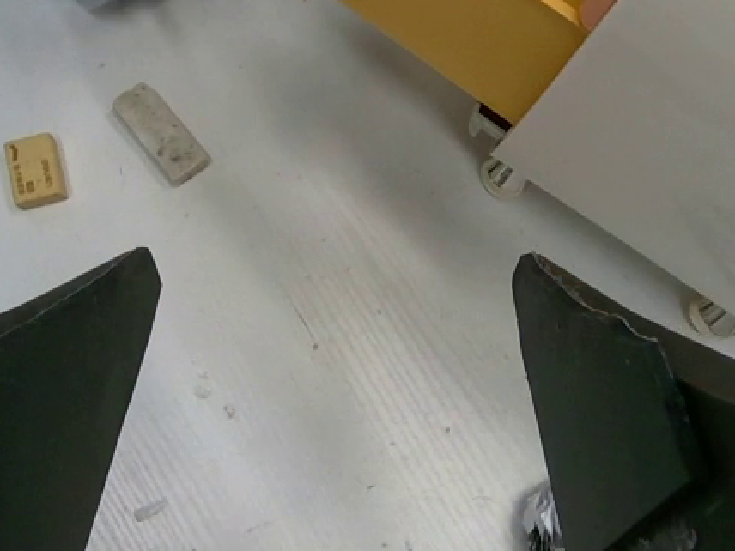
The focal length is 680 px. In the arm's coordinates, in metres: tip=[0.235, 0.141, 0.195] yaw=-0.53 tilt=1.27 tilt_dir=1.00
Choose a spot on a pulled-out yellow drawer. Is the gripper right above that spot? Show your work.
Pulled-out yellow drawer: pixel (502, 30)
Where the gripper would land: (301, 371)
Error right in the picture ≈ 0.053 m
Error up in the picture ≈ 0.087 m
Picture right, in the arm's axes = (cos(yaw), sin(yaw)) = (cos(-0.53), sin(-0.53)) = (0.863, -0.506)
Picture up, in the arm's axes = (-sin(yaw), cos(yaw)) = (0.506, 0.863)
Move = error right × picture right + error up × picture up = 0.053 × (0.863, -0.506) + 0.087 × (0.506, 0.863) = (0.090, 0.048) m
New position = tip + move = (0.235, 0.141) + (0.090, 0.048) = (0.325, 0.189) m
Distance to move = √(0.090² + 0.048²) = 0.102 m
Lined up (within 0.02 m)? 0.102 ≥ 0.02, so no
